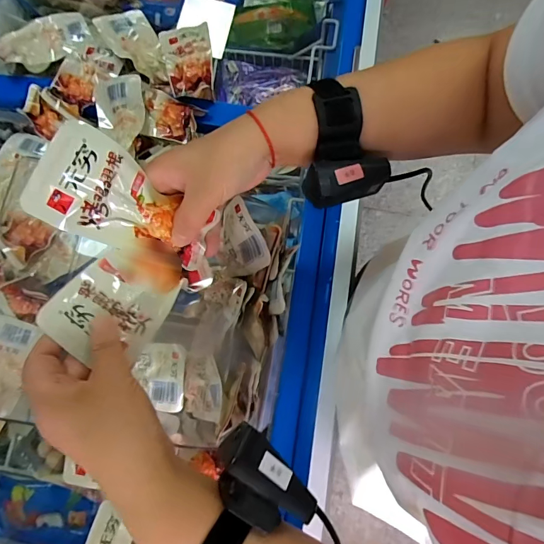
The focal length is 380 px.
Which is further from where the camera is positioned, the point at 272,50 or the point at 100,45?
the point at 272,50

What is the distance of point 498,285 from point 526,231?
2.8 centimetres

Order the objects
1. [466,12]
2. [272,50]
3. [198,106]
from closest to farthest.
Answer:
[198,106], [272,50], [466,12]

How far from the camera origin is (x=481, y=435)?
0.170m

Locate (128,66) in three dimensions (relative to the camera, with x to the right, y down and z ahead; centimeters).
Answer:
(-20.5, -29.2, 53.9)

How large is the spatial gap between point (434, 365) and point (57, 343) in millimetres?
252

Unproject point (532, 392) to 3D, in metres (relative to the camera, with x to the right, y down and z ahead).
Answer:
(0.109, 0.051, 0.163)

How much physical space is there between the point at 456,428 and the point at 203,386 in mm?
279

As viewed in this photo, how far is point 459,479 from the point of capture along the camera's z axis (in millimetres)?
172

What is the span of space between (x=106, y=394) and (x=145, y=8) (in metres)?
0.803

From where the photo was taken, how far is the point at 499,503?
0.154 meters

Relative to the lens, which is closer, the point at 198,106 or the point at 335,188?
the point at 335,188

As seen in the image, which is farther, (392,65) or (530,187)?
(392,65)

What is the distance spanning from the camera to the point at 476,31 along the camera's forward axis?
5.193 feet

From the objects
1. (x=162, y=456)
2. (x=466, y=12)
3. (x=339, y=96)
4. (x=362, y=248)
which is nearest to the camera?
(x=162, y=456)

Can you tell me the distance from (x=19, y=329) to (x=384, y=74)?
0.496 meters

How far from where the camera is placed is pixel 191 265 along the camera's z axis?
34.8cm

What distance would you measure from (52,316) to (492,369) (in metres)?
0.280

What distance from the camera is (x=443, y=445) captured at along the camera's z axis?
0.184 m

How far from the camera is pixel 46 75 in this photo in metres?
0.548

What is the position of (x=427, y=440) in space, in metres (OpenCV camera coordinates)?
(0.078, 0.085, 0.195)

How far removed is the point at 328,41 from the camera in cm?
65.9

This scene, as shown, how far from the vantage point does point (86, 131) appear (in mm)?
273
